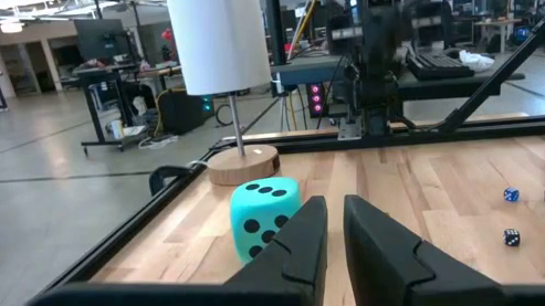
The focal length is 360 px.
Quick check: if the gripper pushes 0.4 meters straight ahead, do the fingertips go beyond the teal soft cube die? True or false?

true

On which side of the teal soft cube die do the gripper's jaws appear in the photo, left or right?

right

